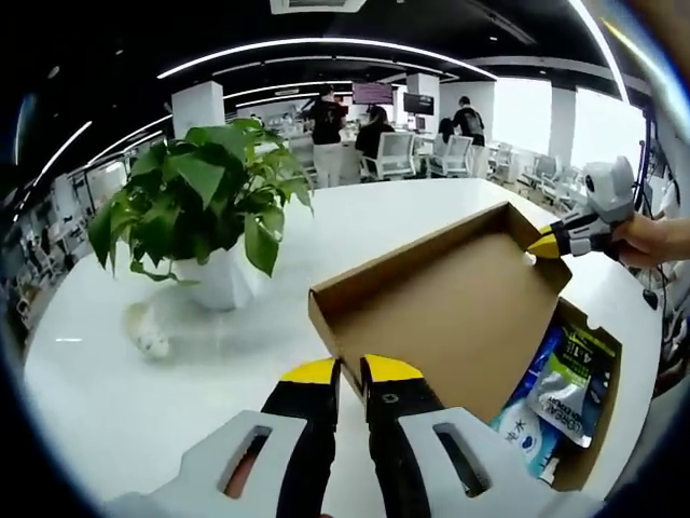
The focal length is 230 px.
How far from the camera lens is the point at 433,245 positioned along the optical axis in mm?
196

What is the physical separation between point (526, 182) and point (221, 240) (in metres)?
5.03

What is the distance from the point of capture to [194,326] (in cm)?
31.5

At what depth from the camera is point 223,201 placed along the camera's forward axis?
233 millimetres

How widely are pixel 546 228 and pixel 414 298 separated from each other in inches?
9.57

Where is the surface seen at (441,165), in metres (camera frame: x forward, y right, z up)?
(2.843, 1.236, 1.278)

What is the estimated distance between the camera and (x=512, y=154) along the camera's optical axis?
3.50m

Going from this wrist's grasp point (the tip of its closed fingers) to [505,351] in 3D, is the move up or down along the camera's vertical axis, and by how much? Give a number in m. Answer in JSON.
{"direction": "down", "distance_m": 0.033}

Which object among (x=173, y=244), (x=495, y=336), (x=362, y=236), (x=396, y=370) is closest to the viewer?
(x=396, y=370)

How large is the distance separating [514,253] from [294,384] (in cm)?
28.9

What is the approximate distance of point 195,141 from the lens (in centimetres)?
17.8

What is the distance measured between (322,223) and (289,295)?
0.906 feet

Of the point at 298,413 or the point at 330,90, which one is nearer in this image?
the point at 298,413

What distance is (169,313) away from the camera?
0.33 metres

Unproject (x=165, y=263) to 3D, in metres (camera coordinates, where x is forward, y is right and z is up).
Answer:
(0.474, -0.521, -0.019)

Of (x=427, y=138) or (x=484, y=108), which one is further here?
(x=484, y=108)

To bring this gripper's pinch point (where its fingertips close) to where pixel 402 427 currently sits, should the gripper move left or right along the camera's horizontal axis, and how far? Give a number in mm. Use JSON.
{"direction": "right", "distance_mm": 17}

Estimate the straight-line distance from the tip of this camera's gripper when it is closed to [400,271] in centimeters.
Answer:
8.5

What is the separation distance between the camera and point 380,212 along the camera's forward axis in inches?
26.33

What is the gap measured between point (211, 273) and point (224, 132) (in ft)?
0.67

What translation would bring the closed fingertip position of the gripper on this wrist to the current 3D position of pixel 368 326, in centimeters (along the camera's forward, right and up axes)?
(4.0, 1.4, -0.1)

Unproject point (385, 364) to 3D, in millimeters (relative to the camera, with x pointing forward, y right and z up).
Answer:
(98, 15, -50)

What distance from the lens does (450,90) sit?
4815mm

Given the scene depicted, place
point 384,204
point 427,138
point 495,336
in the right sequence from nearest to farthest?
point 495,336 < point 384,204 < point 427,138

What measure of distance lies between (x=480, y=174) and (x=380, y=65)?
3.96 meters

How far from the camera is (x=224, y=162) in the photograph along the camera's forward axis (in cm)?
19.6

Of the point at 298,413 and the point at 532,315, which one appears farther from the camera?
the point at 532,315
